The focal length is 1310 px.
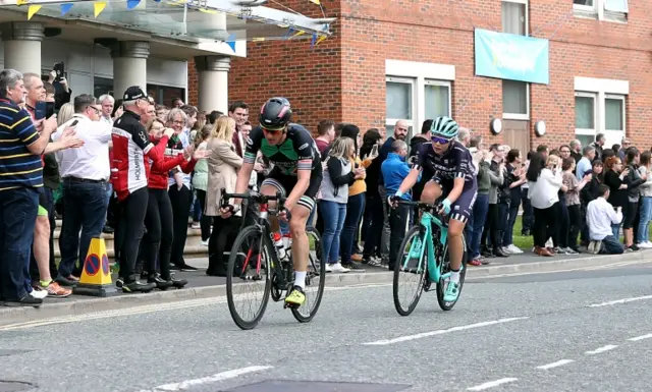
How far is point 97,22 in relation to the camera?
20453 mm

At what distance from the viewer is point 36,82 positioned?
12.9 m

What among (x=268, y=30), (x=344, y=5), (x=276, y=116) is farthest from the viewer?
(x=344, y=5)

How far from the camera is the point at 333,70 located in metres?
26.2

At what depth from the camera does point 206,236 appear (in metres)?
18.5

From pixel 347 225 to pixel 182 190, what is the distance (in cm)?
300

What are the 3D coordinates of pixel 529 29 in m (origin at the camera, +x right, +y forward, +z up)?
(4.69, 30.16, 3.86)

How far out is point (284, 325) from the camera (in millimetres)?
11312

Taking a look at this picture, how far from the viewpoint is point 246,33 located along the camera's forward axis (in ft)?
72.3

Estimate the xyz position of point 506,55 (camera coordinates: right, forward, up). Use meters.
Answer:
(4.11, 29.67, 3.19)

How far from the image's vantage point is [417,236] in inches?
484

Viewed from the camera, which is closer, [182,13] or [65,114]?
[65,114]

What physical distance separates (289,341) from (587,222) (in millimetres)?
14713

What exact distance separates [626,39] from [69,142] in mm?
23087

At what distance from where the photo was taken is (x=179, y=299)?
14281 mm

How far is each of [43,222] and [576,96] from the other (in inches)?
823

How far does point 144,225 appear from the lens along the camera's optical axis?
14.0m

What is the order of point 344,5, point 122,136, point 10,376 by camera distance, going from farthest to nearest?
point 344,5 > point 122,136 > point 10,376

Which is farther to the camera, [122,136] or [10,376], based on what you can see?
[122,136]

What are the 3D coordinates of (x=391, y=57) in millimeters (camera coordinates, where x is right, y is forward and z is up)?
(1365, 27141, 2877)

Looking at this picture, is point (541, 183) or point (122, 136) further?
point (541, 183)

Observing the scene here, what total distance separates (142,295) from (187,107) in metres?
5.16

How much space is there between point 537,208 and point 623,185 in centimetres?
264
